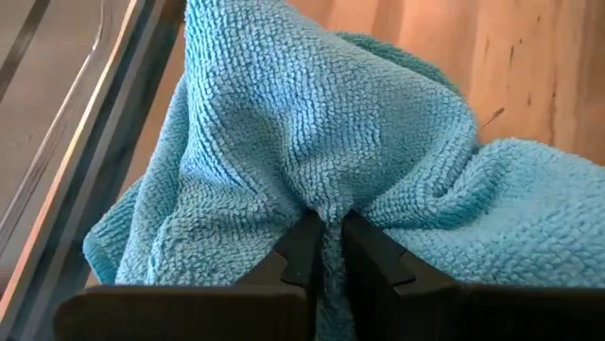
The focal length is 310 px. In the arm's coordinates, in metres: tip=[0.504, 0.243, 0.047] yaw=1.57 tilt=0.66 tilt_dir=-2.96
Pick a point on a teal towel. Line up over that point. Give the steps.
Teal towel: at (312, 113)
Where the gripper would land: (337, 237)
Gap right in the image ≈ -0.004 m
Gap up in the image ≈ 0.032 m
Image right, in the arm's axes = (cos(yaw), sin(yaw)) = (cos(1.57), sin(1.57)) = (0.001, 1.000)
Image up, in the arm's axes = (-sin(yaw), cos(yaw)) = (-1.000, 0.001)
Move = gap right × image right + gap up × image up = -0.004 × (0.001, 1.000) + 0.032 × (-1.000, 0.001) = (-0.032, -0.004) m
New position = tip + move = (0.504, 0.243) + (-0.032, -0.004) = (0.472, 0.239) m
Distance to move = √((-0.032)² + (-0.004)²) = 0.032 m
Lined up to begin with (within 0.02 m)? 0.032 ≥ 0.02, so no
